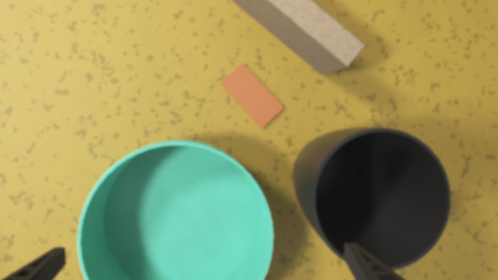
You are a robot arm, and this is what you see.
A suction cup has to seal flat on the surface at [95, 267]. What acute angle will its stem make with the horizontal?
1°
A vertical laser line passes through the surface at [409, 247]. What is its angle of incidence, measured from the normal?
89°
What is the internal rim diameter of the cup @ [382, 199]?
0.093 m
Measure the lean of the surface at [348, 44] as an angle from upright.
90°
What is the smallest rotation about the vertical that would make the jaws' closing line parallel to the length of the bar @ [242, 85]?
47°
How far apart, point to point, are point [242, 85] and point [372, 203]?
0.164 m
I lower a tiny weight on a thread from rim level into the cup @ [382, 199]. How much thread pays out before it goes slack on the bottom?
0.138 m
